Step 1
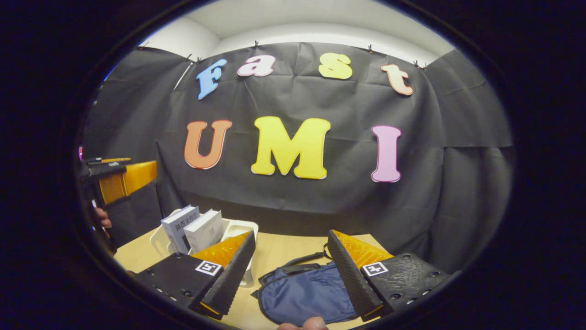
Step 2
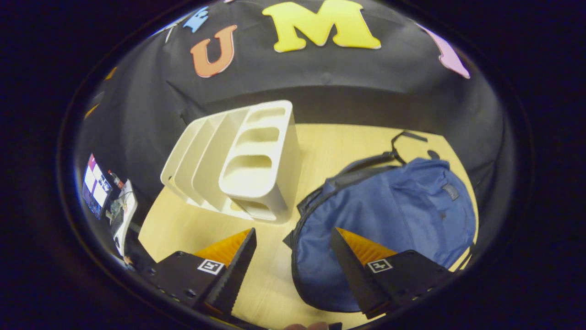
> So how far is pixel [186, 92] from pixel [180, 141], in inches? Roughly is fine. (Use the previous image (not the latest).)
About 18 in.
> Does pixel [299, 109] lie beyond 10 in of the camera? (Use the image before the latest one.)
Yes.
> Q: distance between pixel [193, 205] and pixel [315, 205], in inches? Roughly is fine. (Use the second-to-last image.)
About 30 in.
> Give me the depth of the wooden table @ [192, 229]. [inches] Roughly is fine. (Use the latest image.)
About 15 in.
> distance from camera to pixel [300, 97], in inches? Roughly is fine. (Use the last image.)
About 20 in.
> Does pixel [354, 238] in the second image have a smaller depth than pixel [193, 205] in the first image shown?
Yes.
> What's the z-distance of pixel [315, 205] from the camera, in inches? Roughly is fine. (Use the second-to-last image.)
About 27 in.
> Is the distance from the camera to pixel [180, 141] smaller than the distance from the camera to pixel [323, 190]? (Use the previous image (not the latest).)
No.
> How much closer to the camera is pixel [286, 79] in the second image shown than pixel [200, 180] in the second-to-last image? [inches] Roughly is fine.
13 in.
